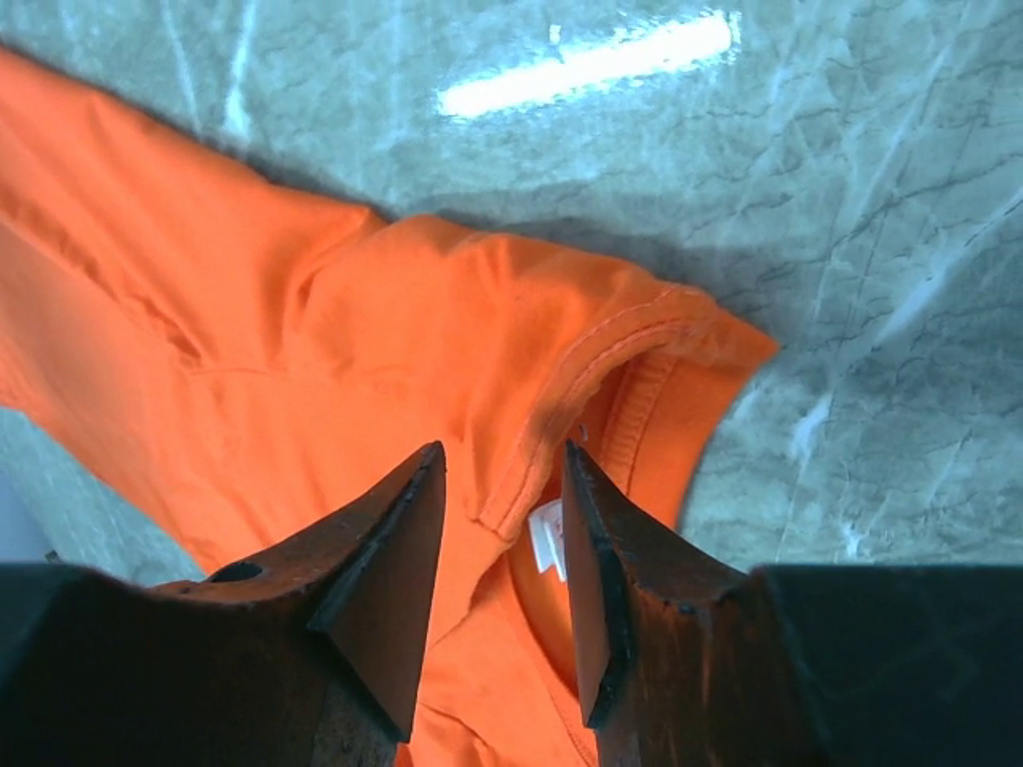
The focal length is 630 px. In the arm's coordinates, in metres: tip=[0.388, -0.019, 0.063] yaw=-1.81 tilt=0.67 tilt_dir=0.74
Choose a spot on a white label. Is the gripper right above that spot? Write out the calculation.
White label: pixel (547, 536)
Where the gripper would land: (528, 435)
Error right in the image ≈ -0.006 m (measured in the arm's xy plane; from this camera angle, the point appears right of the landing spot)
Error up in the image ≈ -0.052 m
Image right, in the arm's axes = (cos(yaw), sin(yaw)) = (cos(-1.81), sin(-1.81)) = (-0.237, -0.972)
Image up, in the arm's axes = (-sin(yaw), cos(yaw)) = (0.972, -0.237)
Move = error right * image right + error up * image up = -0.006 * (-0.237, -0.972) + (-0.052) * (0.972, -0.237) = (-0.049, 0.018) m
Goal = tip + move = (0.388, -0.019) + (-0.049, 0.018) = (0.339, -0.001) m
Distance to move = sqrt((-0.049)^2 + 0.018^2) = 0.052 m
Lined up (within 0.02 m)? 0.052 >= 0.02, so no
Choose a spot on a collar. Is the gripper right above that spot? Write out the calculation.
Collar: pixel (640, 342)
Where the gripper would land: (528, 435)
Error right in the image ≈ 0.025 m
Error up in the image ≈ 0.030 m
Image right, in the arm's axes = (cos(yaw), sin(yaw)) = (cos(-1.81), sin(-1.81)) = (-0.237, -0.972)
Image up, in the arm's axes = (-sin(yaw), cos(yaw)) = (0.972, -0.237)
Move = error right * image right + error up * image up = 0.025 * (-0.237, -0.972) + 0.030 * (0.972, -0.237) = (0.023, -0.031) m
Goal = tip + move = (0.388, -0.019) + (0.023, -0.031) = (0.411, -0.050) m
Distance to move = sqrt(0.023^2 + (-0.031)^2) = 0.039 m
Lined up (within 0.02 m)? 0.039 >= 0.02, so no
